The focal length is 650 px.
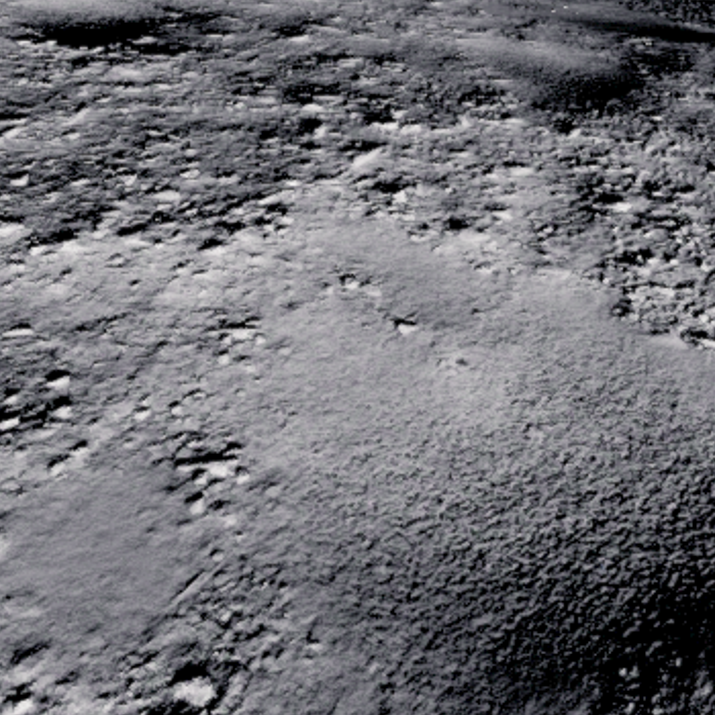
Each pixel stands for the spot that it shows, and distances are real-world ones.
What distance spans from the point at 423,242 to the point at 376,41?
73.1 inches

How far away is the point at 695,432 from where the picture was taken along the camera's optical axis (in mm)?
1437

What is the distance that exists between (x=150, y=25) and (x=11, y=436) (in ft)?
8.02

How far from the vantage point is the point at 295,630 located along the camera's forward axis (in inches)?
40.6

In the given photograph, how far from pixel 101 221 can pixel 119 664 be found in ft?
3.83

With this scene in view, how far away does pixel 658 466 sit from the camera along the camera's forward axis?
53.3 inches

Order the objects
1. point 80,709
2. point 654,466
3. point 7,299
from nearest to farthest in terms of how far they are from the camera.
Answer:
1. point 80,709
2. point 654,466
3. point 7,299

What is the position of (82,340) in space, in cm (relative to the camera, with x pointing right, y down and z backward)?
(-58, -4, -144)

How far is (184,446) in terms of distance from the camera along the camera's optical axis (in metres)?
1.27

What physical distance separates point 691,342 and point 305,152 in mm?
1339

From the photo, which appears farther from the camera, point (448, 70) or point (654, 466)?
point (448, 70)

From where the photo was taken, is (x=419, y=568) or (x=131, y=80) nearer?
(x=419, y=568)

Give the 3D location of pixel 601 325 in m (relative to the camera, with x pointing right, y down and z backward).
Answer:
(0.65, -0.09, -1.68)

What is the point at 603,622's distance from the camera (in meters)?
1.10

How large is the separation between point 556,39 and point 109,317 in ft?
10.6

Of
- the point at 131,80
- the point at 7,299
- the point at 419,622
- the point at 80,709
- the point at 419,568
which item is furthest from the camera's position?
the point at 131,80

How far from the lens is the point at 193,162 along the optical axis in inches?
80.7

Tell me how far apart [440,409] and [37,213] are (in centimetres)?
117

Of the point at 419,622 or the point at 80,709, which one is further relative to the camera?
the point at 419,622

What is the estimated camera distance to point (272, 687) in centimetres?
96

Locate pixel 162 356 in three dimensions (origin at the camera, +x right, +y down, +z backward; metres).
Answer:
(-0.41, -0.01, -1.43)

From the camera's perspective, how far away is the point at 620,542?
121 cm

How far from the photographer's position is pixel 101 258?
1645mm
